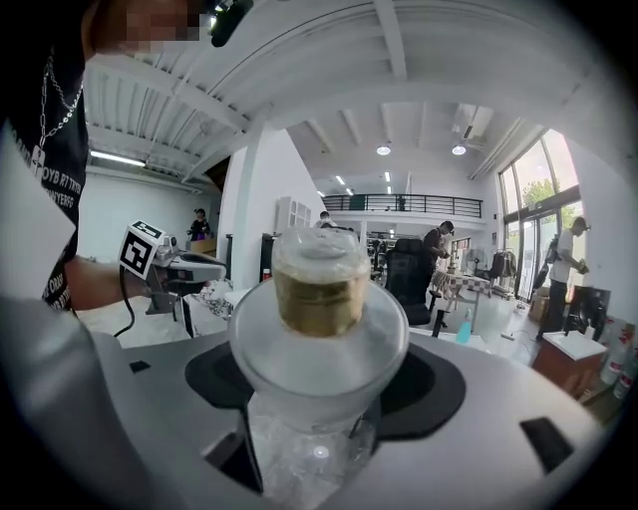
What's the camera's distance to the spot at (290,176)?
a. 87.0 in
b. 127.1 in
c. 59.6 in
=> b
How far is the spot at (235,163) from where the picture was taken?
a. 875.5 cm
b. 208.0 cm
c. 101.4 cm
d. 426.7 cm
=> b
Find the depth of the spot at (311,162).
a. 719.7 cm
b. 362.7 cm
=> a
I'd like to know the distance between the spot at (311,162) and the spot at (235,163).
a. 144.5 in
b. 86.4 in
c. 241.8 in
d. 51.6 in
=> c
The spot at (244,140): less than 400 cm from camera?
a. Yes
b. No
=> a
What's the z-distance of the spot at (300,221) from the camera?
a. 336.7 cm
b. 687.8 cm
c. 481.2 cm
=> a
